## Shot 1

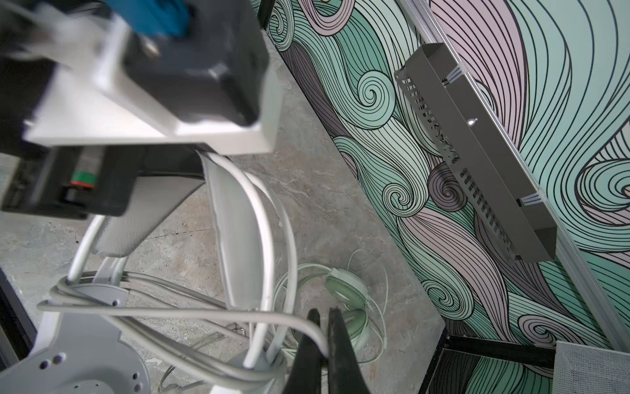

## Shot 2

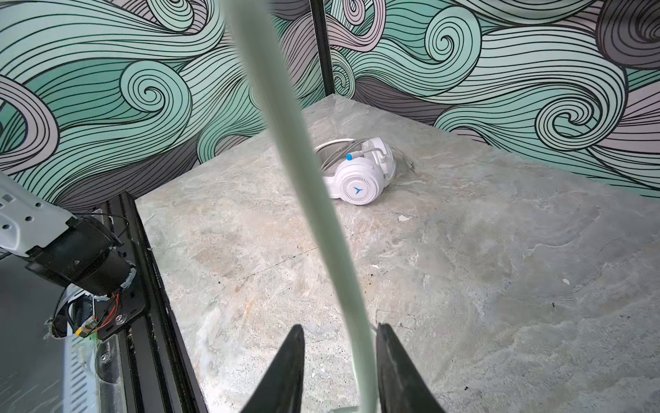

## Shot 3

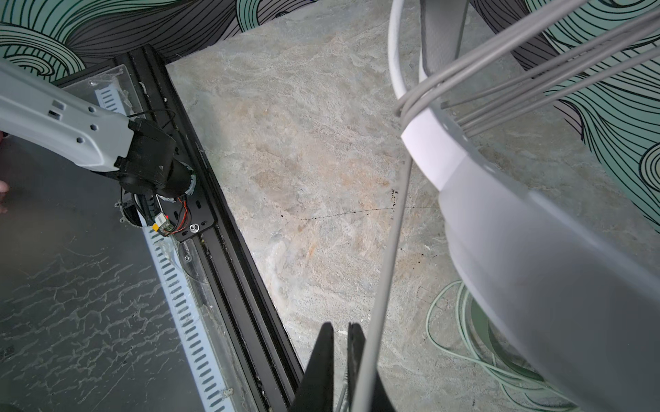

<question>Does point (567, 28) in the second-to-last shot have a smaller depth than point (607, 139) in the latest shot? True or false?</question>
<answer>true</answer>
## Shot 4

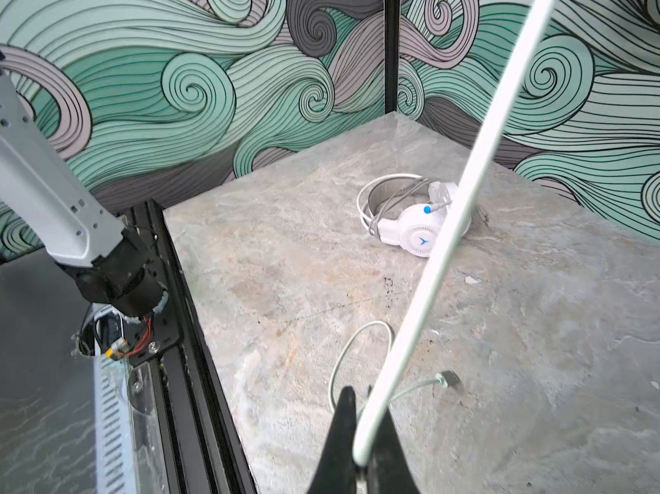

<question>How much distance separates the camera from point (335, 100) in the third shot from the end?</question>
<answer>around 85.7 centimetres</answer>
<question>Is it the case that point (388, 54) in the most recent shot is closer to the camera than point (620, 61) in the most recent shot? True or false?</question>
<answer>false</answer>
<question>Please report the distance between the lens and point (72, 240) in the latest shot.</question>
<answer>around 35.7 centimetres</answer>
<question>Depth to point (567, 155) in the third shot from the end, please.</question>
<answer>around 48.2 centimetres</answer>
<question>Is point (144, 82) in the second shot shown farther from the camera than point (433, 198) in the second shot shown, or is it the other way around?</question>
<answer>point (144, 82) in the second shot shown</answer>
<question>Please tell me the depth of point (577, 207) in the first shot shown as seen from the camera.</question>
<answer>around 42.9 centimetres</answer>
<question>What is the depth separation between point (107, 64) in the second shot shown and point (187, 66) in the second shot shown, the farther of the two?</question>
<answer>around 9.5 centimetres</answer>
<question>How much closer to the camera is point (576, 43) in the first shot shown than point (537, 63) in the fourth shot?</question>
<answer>14.9 centimetres</answer>
